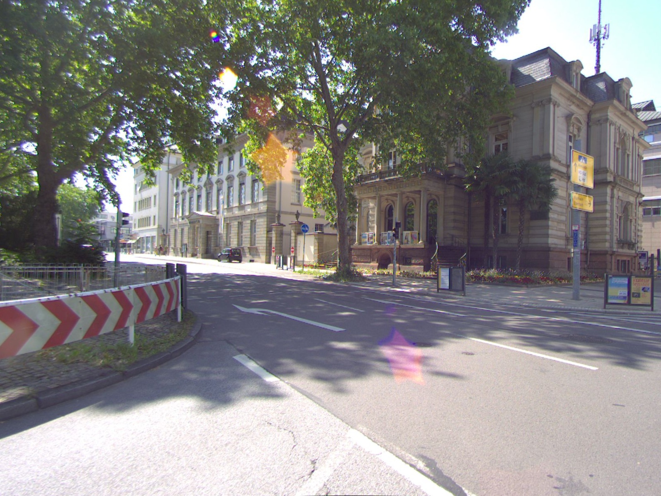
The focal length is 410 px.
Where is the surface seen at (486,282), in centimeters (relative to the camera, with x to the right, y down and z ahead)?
(789, 169, 2019)

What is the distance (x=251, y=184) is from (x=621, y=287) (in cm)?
3980

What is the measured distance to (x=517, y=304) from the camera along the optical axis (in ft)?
41.1

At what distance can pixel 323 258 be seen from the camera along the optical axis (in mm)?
36528

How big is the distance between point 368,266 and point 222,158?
31871 millimetres

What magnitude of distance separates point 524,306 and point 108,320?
10968 mm

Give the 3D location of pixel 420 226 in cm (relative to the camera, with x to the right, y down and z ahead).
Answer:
(601, -140, 2676)

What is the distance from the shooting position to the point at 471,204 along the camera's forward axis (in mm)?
28431

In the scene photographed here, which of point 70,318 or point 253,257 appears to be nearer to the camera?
point 70,318

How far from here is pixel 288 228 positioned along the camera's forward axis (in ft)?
151

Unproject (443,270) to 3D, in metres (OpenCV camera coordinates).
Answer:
(4.73, 0.89, 16.78)

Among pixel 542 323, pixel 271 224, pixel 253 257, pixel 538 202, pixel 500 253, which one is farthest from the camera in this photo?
pixel 253 257

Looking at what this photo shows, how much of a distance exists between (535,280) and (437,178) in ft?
32.8

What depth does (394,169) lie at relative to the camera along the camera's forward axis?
2898 centimetres

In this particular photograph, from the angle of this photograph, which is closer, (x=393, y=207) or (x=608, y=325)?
(x=608, y=325)

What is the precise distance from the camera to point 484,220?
84.9 feet

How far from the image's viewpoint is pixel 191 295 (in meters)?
13.3

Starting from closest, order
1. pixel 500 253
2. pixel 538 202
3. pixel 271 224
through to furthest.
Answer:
pixel 538 202, pixel 500 253, pixel 271 224

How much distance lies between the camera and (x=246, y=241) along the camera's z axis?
1859 inches

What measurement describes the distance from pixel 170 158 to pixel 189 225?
26.0 meters

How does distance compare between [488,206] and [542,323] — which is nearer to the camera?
[542,323]

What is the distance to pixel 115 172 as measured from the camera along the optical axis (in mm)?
40731

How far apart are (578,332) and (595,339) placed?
790mm
